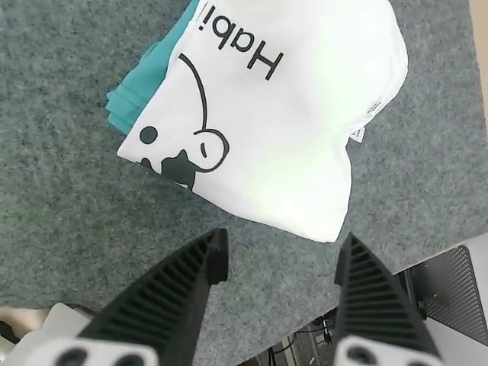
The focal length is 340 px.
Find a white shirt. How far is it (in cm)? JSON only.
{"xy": [290, 114], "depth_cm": 21.8}
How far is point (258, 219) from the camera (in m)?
0.219
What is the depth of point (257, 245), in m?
0.289
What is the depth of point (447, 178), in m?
0.354
